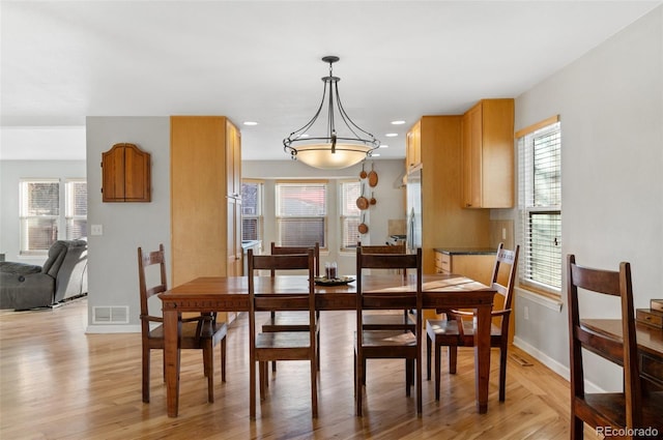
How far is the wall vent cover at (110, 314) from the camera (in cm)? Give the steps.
Edges: (91, 314), (129, 314)
Actual span ~ 41.2 cm
Apparent span = 129 - 91 = 38 px
Focal length ~ 480 px
Distance from the camera = focal length * actual span / apparent span = 480 * 41.2 / 38 = 520.4 cm
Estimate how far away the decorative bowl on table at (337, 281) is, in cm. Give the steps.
Edges: (314, 281), (355, 280)
Actual span ~ 27.6 cm
Apparent span = sqrt((355 - 314)**2 + (281 - 280)**2) = 41 px
Distance from the camera = focal length * actual span / apparent span = 480 * 27.6 / 41 = 323.1 cm
